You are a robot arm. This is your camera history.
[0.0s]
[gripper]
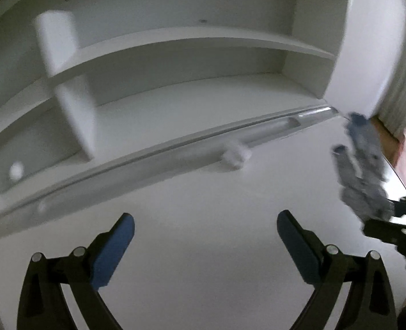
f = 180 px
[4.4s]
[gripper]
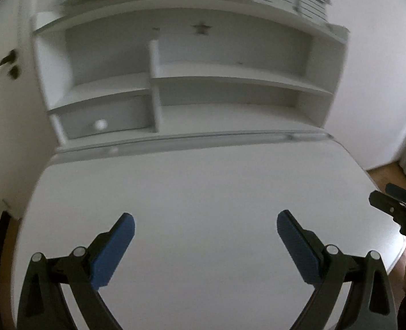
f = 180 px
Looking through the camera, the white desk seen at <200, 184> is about 27.9 centimetres away.
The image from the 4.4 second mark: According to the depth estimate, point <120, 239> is 8.7 centimetres from the camera.
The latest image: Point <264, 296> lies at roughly 15.5 centimetres from the camera.
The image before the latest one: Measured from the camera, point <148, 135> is 23.1 centimetres away.
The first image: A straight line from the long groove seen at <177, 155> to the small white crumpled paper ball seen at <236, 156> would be 7.0 centimetres long.
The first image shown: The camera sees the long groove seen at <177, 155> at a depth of 21.1 centimetres.
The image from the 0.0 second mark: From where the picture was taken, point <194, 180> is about 18.9 centimetres away.
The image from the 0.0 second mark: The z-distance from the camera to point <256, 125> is 25.5 centimetres.
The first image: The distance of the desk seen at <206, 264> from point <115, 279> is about 8.5 centimetres.
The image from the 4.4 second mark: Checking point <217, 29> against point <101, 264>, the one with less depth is point <101, 264>.
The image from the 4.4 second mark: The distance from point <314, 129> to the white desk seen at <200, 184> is 40.1 centimetres.
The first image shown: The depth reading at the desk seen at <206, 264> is 13.6 centimetres.
